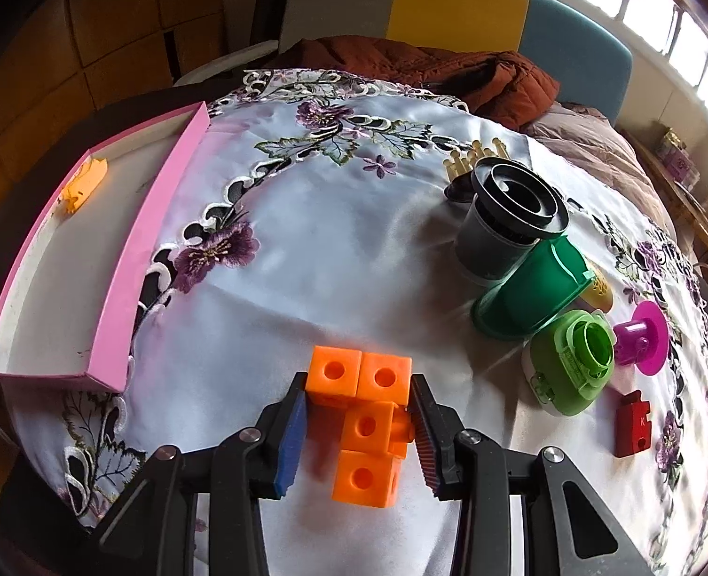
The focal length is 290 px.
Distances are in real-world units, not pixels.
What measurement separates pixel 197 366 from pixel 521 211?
0.561 ft

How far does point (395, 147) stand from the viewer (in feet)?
0.78

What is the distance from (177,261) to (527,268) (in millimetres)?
208

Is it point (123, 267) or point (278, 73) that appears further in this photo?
point (278, 73)

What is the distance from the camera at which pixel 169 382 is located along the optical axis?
0.384 feet

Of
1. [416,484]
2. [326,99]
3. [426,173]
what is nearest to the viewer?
[416,484]

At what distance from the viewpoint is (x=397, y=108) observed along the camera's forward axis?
0.953ft

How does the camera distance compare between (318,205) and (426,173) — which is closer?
(318,205)

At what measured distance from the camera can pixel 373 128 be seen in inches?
10.03

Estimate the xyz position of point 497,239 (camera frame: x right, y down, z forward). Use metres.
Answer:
(0.073, -0.026, 0.134)

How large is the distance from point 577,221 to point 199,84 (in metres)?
0.62

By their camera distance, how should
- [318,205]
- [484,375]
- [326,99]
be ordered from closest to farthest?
[484,375] < [318,205] < [326,99]

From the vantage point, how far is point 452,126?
0.918 ft

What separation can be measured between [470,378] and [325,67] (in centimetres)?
65.4

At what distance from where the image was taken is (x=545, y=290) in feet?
0.40

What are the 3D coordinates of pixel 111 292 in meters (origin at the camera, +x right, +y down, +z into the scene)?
(-0.123, 0.000, 0.108)

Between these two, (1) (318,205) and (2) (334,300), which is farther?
(1) (318,205)

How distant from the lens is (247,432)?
0.08 m

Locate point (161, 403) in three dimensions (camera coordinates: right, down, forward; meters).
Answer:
(-0.095, 0.055, 0.111)

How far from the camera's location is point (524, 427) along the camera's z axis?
0.12 m

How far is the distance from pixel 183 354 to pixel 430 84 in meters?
0.61

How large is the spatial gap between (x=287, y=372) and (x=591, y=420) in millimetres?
185

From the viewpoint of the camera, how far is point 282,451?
0.07 m
